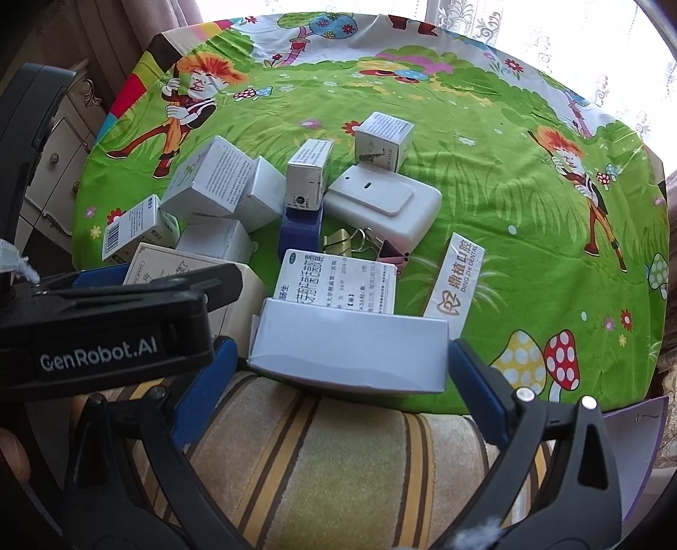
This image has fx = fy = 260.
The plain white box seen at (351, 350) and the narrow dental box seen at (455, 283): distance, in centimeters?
10 centimeters
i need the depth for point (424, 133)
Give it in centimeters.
26 centimeters
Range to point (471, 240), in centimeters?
20 centimeters
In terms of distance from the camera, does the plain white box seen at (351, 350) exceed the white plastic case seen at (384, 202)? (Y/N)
N
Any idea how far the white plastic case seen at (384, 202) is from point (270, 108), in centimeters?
22 centimeters
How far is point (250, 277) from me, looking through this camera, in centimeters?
15 centimeters
